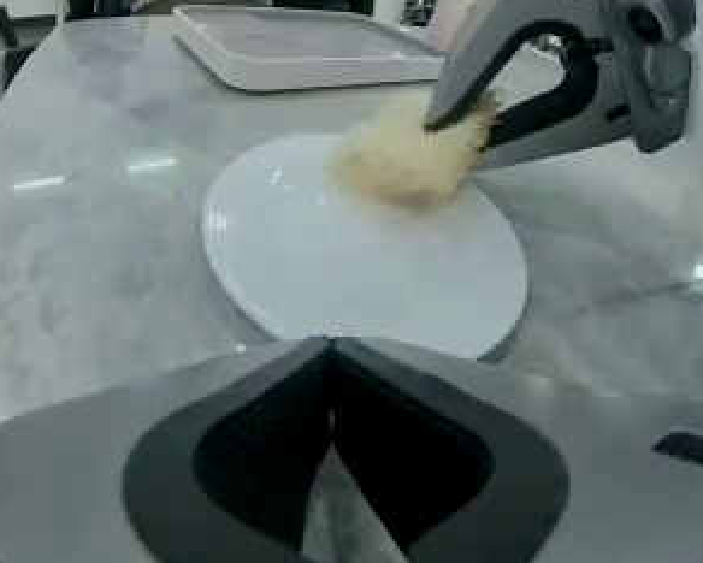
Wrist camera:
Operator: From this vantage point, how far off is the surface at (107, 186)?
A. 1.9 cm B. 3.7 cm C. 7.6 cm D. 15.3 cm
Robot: D.
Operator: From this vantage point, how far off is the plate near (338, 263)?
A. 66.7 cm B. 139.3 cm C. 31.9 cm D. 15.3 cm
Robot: D.
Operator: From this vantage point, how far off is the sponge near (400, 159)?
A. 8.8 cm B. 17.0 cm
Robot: B.
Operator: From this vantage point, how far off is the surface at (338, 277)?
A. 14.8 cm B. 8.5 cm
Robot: A.
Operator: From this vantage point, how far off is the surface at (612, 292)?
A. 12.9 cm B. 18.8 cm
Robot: B.
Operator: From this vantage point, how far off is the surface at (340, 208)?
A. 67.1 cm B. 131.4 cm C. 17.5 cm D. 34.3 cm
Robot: C.
